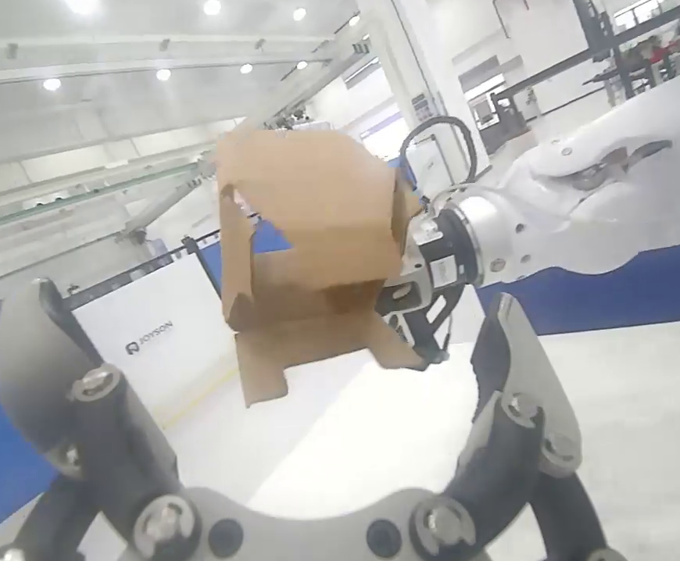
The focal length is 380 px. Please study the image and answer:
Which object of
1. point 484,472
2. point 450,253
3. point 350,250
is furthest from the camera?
point 450,253

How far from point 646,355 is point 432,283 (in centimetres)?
37.5

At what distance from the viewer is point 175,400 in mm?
2925

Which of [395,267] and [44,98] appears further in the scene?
[44,98]

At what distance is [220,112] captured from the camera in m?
6.855

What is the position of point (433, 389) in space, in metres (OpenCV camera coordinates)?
(0.148, 0.173, 0.604)

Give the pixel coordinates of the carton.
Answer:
[310,219]

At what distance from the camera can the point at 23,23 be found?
3602 mm

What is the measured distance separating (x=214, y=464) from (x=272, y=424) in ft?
1.226

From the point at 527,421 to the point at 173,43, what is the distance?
5901 mm

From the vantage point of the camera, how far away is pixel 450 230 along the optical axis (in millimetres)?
291

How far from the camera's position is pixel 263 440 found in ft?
6.597

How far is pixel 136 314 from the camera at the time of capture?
9.125 feet

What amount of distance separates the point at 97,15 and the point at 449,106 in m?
5.054

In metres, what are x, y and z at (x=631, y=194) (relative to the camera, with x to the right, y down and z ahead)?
(0.197, -0.058, 0.259)

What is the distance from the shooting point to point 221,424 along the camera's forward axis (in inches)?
93.67

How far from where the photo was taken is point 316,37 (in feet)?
20.799

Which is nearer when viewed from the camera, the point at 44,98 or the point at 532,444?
the point at 532,444
